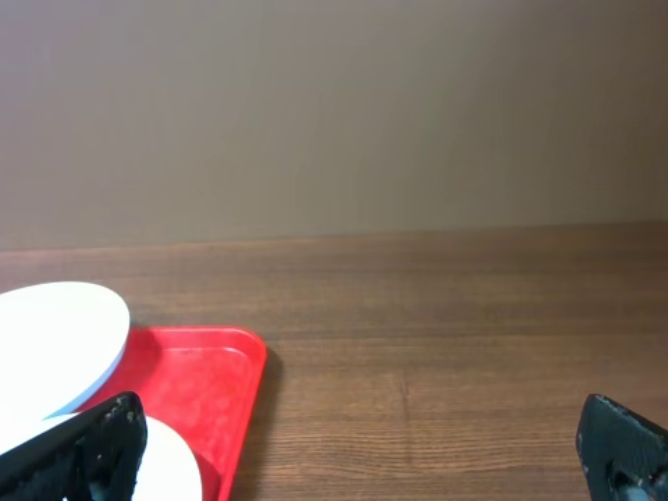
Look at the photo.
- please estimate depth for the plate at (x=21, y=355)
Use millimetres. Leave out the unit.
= 384
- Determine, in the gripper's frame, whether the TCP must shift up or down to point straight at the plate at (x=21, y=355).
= down
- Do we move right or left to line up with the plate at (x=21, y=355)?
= left
